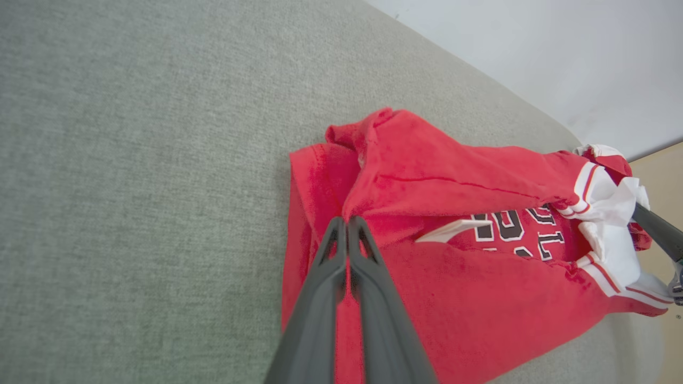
- Find the real distance, not the image one, between the spot at (184,29) and the spot at (182,172). Give it in millimeters.
- 92 mm
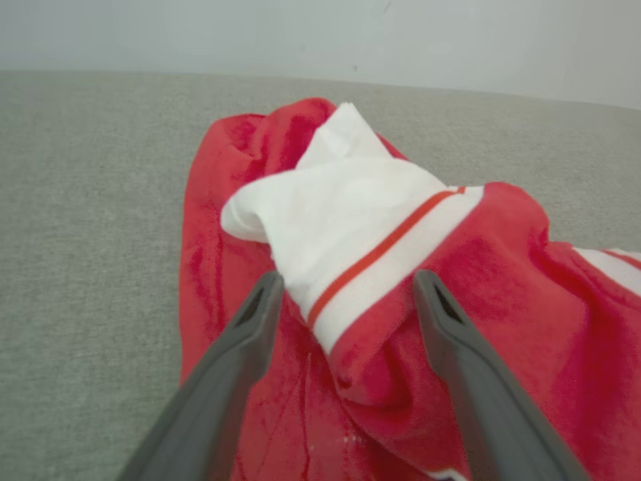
- Find the real distance, not the image one, between the spot at (439,337) and the spot at (423,81). Give it in millimeters.
- 622 mm
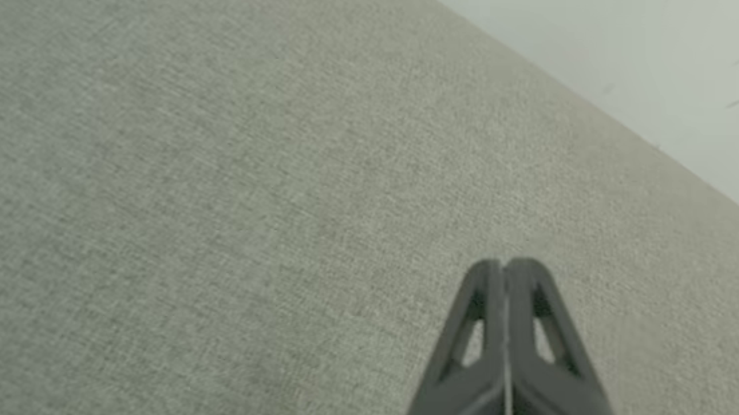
- Find the real distance, not the image one, between the spot at (458,55) and the spot at (168,340). Give it in millimeters.
- 228 mm
